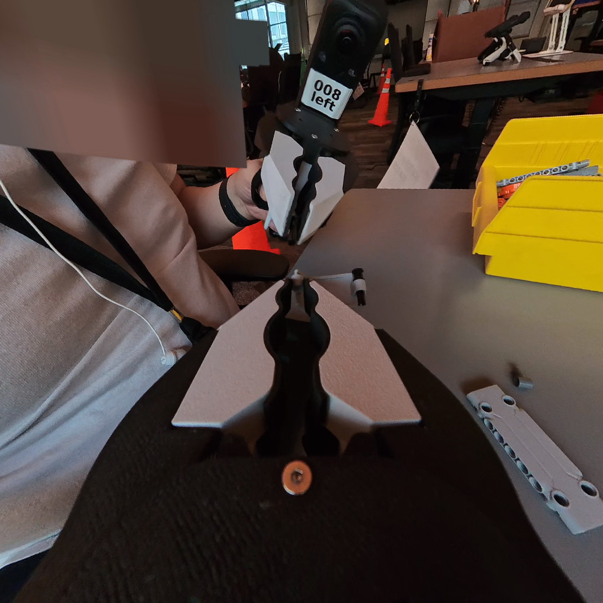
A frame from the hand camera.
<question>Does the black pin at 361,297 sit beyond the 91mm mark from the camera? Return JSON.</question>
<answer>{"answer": true}</answer>
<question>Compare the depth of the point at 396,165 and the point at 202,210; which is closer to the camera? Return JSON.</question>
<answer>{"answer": "point at 202,210"}</answer>
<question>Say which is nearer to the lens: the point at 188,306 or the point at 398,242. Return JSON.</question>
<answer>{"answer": "point at 188,306"}</answer>
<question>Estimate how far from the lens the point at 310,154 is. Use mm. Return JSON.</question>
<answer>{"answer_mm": 222}</answer>
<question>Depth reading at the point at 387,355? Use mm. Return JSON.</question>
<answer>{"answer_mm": 84}</answer>
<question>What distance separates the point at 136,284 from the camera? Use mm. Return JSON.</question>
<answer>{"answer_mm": 207}</answer>
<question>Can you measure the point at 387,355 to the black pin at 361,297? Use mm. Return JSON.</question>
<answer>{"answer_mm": 88}</answer>
